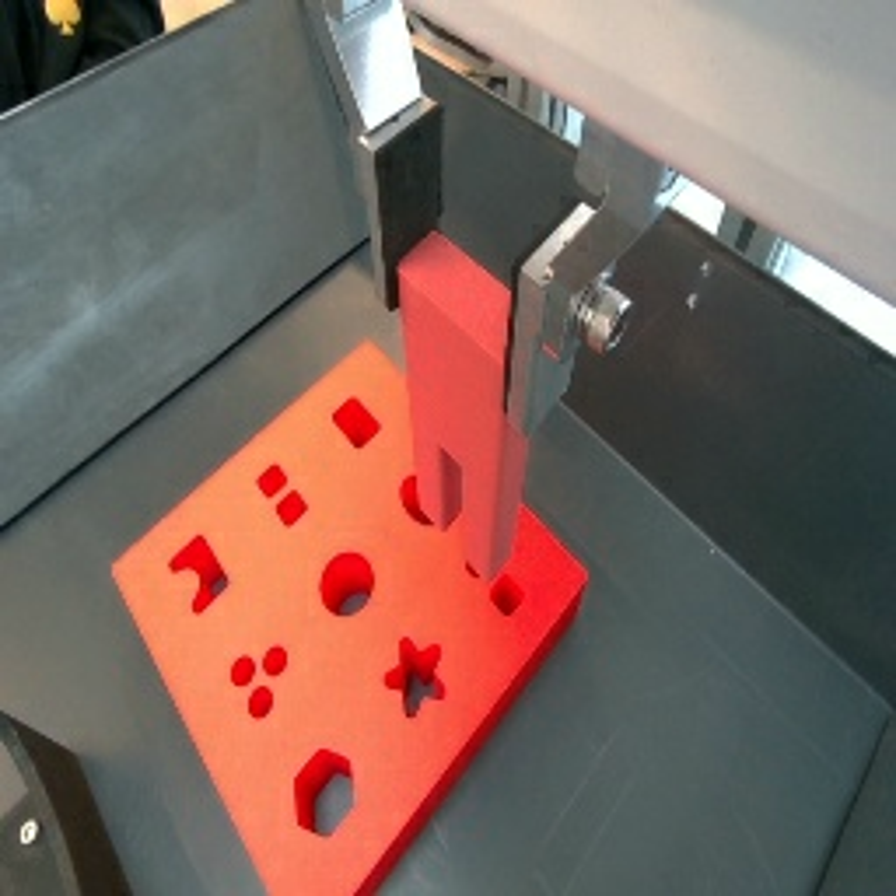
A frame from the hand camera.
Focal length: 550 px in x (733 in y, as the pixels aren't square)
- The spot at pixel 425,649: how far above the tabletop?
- 49 mm
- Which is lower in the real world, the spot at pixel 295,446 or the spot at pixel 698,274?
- the spot at pixel 295,446
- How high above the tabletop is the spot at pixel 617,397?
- 37 mm
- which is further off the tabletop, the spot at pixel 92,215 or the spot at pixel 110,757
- the spot at pixel 92,215
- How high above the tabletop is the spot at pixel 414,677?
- 18 mm
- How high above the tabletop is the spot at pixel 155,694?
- 0 mm
